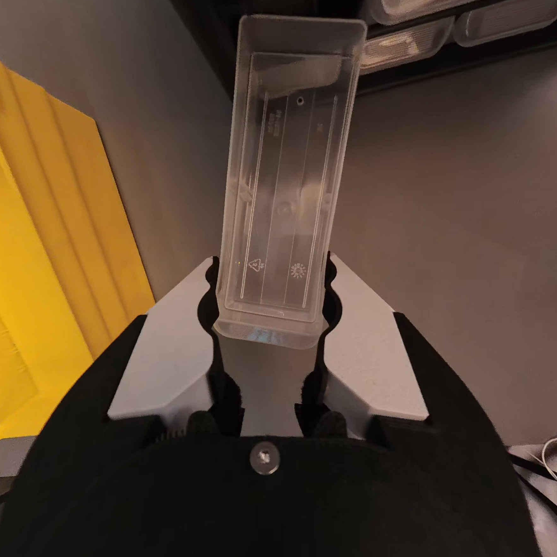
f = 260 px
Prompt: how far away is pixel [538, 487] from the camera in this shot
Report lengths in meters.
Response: ~0.281 m

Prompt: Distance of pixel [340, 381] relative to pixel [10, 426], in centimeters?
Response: ~37.8 cm

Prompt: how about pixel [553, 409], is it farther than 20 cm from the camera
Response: yes

